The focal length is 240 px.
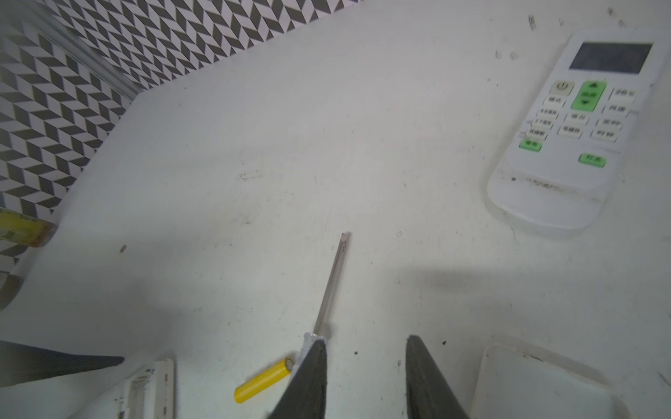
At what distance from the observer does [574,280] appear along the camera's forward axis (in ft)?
0.401

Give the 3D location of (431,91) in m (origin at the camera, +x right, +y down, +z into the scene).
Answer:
(0.071, -0.115, 0.221)

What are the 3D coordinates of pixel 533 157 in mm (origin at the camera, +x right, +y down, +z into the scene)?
(107, -36, 142)

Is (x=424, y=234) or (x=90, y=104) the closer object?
(x=424, y=234)

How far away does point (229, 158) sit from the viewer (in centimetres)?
30.9

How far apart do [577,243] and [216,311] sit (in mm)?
265

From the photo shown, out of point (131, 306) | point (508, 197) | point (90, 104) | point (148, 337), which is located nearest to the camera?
point (508, 197)

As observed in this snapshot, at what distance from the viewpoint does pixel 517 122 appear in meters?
0.173

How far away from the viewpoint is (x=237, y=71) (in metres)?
0.434

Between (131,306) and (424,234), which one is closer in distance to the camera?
(424,234)

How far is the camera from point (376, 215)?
7.28 inches

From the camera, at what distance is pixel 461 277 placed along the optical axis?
14.3 centimetres

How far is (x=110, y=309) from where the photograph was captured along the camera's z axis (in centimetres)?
26.5

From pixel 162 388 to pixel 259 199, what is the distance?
0.554 ft

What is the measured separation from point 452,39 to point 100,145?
2.611ft

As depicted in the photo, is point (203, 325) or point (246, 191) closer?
point (203, 325)

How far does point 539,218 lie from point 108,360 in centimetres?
35.0

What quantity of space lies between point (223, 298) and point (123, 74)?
2.288ft

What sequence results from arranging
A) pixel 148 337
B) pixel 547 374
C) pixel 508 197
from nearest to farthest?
pixel 547 374, pixel 508 197, pixel 148 337

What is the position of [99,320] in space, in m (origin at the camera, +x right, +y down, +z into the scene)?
(-0.293, 0.106, 0.264)

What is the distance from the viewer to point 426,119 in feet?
0.680

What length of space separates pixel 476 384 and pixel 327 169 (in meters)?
0.188

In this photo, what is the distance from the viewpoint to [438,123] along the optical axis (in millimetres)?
200
